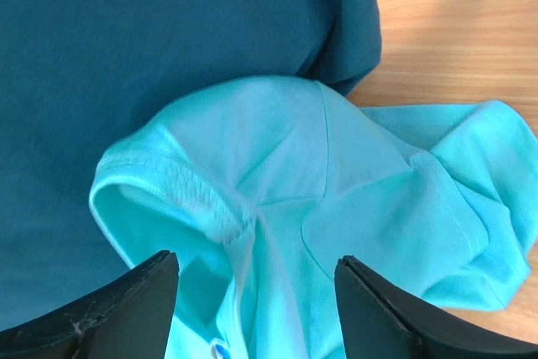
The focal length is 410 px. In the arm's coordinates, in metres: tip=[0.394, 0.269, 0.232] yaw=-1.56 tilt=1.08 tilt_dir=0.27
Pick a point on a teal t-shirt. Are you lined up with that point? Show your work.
Teal t-shirt: at (348, 209)
Spot straight below the gripper: (365, 269)
Gap right in the image: about 0.009 m (measured in the arm's xy plane; from this camera angle, the point appears left of the landing spot)
Gap up in the image: about 0.036 m
Image right, in the arm's axes = (cos(yaw), sin(yaw)) = (cos(-1.56), sin(-1.56)) = (0.011, -1.000)
Image up, in the arm's axes = (-sin(yaw), cos(yaw)) = (1.000, 0.011)
Move = gap right * image right + gap up * image up = 0.009 * (0.011, -1.000) + 0.036 * (1.000, 0.011) = (0.036, -0.009) m
Target = tip + move = (0.394, 0.269) + (0.036, -0.009) = (0.430, 0.260) m
Distance to move = sqrt(0.036^2 + (-0.009)^2) = 0.037 m
Lined up (within 0.02 m)? 0.037 >= 0.02, so no
